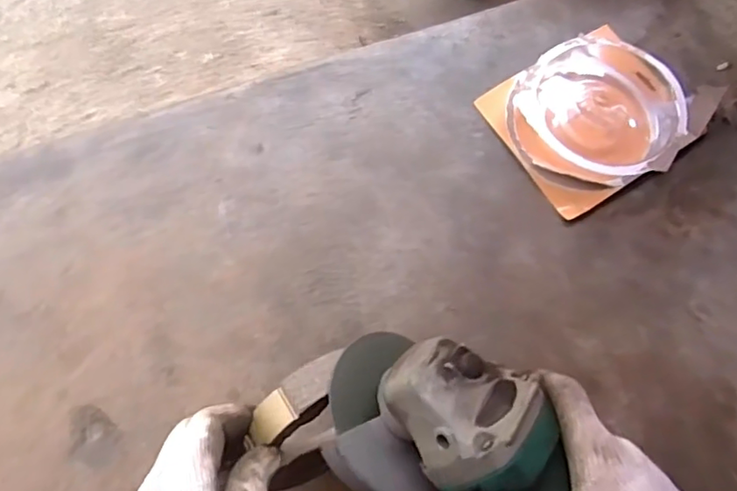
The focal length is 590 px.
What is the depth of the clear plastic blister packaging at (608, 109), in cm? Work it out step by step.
Edges: (507, 107), (688, 107)
True span: about 17.6 cm
Apparent span = 688 - 507 = 181 px
Depth = focal length * true span / apparent span = 590 * 17.6 / 181 = 57.4 cm
